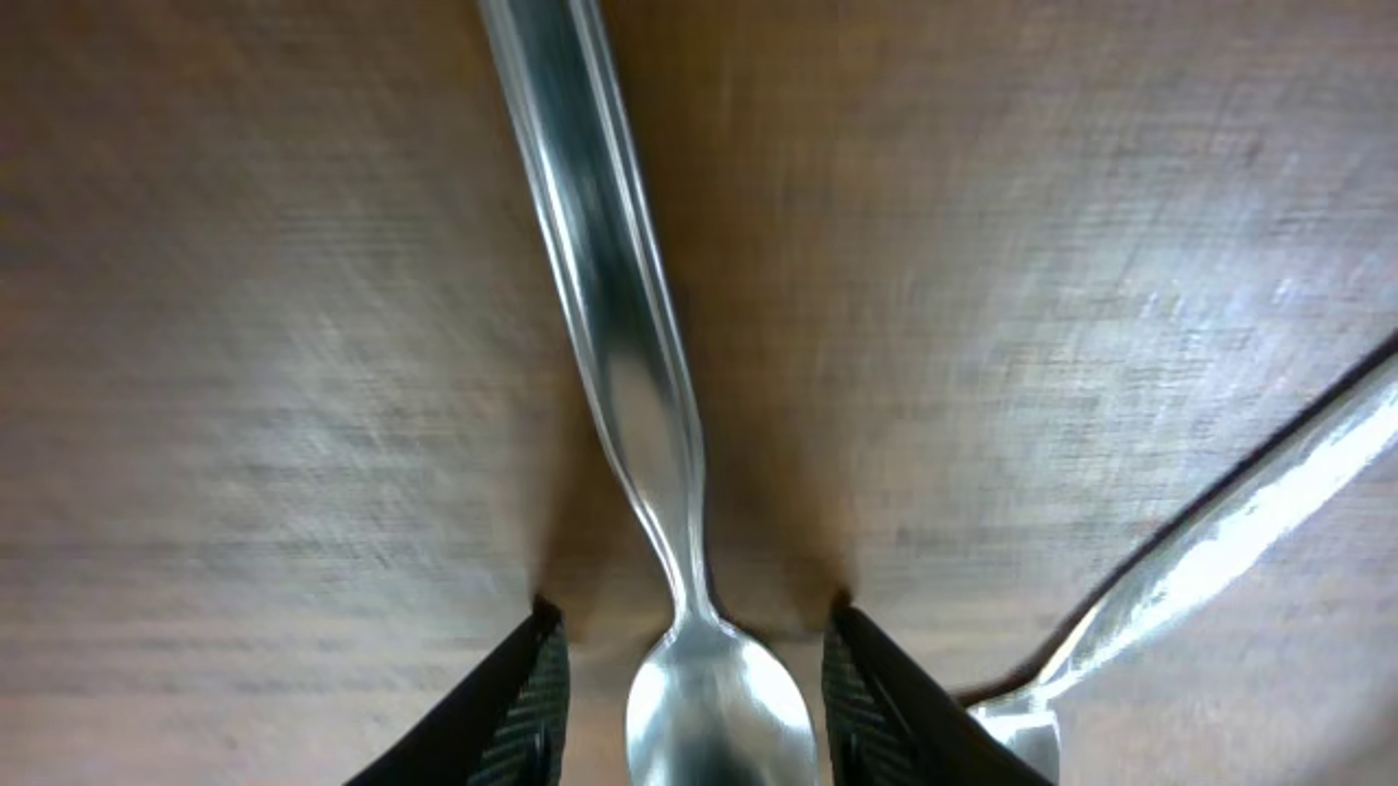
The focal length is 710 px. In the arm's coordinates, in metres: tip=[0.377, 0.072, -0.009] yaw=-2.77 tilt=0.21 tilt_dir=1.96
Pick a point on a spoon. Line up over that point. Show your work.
Spoon: at (721, 730)
Spot straight below the gripper: (695, 645)
Error right in the image ≈ 0.004 m
Error up in the image ≈ -0.014 m
Image right, in the arm's axes = (cos(yaw), sin(yaw)) = (cos(-2.77), sin(-2.77)) = (-0.932, -0.363)
Image up, in the arm's axes = (-sin(yaw), cos(yaw)) = (0.363, -0.932)
Move = error right × image right + error up × image up = 0.004 × (-0.932, -0.363) + (-0.014) × (0.363, -0.932) = (-0.009, 0.012) m
Goal = tip + move = (0.377, 0.072) + (-0.009, 0.012) = (0.368, 0.084) m
Length of the move = √((-0.009)² + 0.012²) = 0.015 m
Lined up before moving (within 0.02 m)? 0.015 < 0.02, so yes
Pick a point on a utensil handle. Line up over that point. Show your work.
Utensil handle: at (547, 33)
Spot straight below the gripper: (695, 645)
Error right in the image ≈ -0.011 m
Error up in the image ≈ 0.075 m
Image right, in the arm's axes = (cos(yaw), sin(yaw)) = (cos(-2.77), sin(-2.77)) = (-0.932, -0.363)
Image up, in the arm's axes = (-sin(yaw), cos(yaw)) = (0.363, -0.932)
Move = error right × image right + error up × image up = -0.011 × (-0.932, -0.363) + 0.075 × (0.363, -0.932) = (0.037, -0.066) m
Goal = tip + move = (0.377, 0.072) + (0.037, -0.066) = (0.414, 0.006) m
Length of the move = √(0.037² + (-0.066)²) = 0.076 m
Lined up before moving (within 0.02 m)? 0.076 ≥ 0.02, so no
